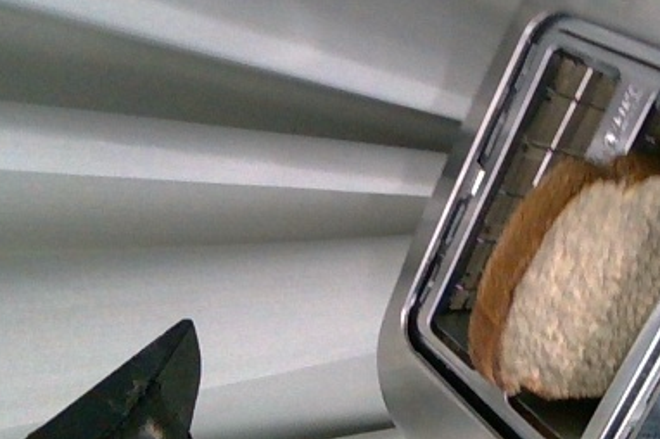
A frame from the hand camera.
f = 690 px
Query: Is the tool tip left of the bread near (590, 249)?
Result: Yes.
Query: How far does the hand need to go straight ahead to be even with the bread near (590, 249)?
Result: 124 mm forward.
